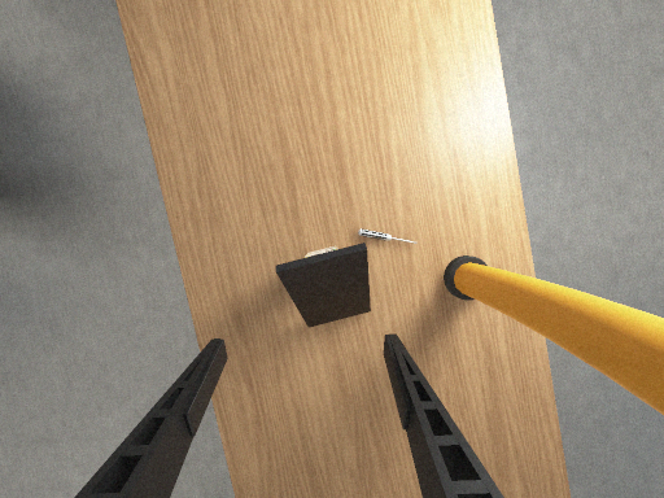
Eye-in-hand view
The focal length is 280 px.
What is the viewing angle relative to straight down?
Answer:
around 4°
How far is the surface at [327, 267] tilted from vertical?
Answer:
around 40°
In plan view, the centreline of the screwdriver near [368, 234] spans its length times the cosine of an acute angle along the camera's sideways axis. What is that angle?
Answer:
around 11°
